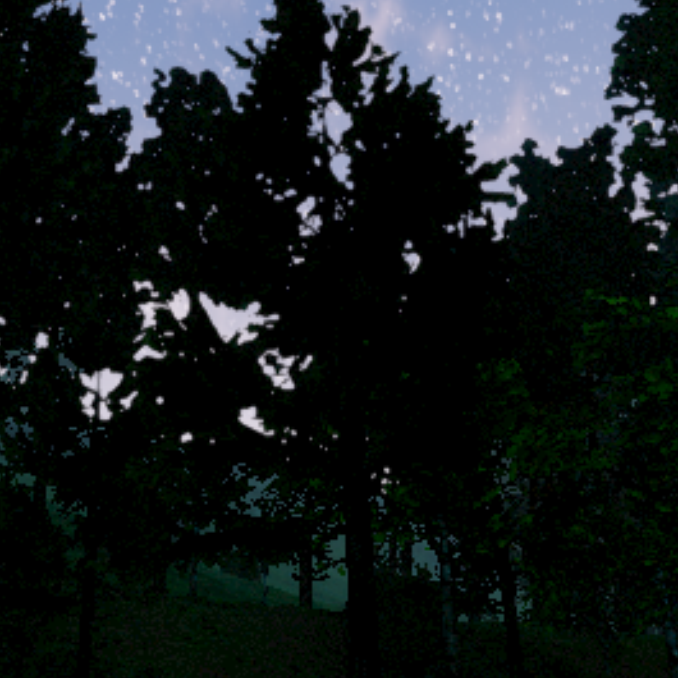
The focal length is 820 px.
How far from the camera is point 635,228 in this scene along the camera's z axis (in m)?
61.0

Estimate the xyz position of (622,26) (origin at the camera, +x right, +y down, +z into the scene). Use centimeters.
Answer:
(2085, -2293, 6040)

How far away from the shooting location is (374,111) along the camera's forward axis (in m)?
9.42

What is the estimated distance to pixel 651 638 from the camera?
41.0 meters

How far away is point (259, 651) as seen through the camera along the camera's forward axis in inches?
1013

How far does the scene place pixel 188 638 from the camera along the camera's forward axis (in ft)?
82.7

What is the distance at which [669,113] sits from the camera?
195ft

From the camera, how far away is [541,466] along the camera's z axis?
13.0 metres

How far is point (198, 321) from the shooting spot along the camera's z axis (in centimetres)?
866

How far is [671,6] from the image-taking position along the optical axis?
185 feet
